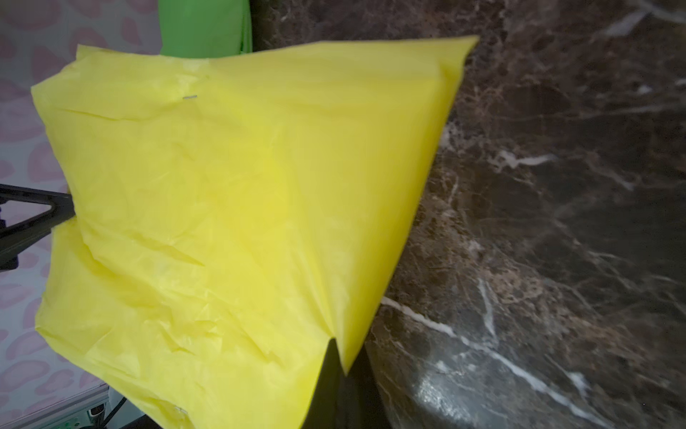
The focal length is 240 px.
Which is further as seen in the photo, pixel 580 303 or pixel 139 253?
pixel 139 253

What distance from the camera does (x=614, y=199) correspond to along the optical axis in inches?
4.89

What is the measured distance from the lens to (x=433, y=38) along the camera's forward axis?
0.573 feet

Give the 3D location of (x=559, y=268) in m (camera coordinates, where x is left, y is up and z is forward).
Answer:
(-0.125, -0.028, 0.136)

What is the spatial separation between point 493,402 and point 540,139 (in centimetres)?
15.5

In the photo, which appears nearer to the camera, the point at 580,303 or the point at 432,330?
the point at 580,303

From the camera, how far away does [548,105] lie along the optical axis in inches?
5.48

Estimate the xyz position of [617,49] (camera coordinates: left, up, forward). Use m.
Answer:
(-0.144, 0.080, 0.124)

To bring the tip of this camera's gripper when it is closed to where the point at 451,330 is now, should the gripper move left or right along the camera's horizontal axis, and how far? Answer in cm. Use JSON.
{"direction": "right", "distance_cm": 7.7}

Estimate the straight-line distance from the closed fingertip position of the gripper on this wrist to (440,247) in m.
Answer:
0.109

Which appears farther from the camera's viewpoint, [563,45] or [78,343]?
[78,343]

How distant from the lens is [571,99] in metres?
0.133

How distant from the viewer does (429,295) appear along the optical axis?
6.95 inches

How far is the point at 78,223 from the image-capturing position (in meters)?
0.207

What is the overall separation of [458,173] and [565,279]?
8.2cm

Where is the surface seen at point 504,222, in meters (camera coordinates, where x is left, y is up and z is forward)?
(-0.104, -0.005, 0.151)

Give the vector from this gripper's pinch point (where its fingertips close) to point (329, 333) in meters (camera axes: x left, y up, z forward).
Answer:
(0.008, -0.024, 0.068)

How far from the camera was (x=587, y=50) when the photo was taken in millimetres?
130

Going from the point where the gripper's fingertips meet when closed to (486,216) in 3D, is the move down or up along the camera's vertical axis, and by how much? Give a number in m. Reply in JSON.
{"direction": "up", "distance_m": 0.050}

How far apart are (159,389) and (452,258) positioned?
0.795 ft

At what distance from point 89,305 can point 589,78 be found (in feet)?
1.248

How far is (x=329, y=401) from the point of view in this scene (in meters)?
0.064

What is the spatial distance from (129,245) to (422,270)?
0.749ft

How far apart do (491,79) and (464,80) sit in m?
0.016

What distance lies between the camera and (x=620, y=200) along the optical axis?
12.3 cm
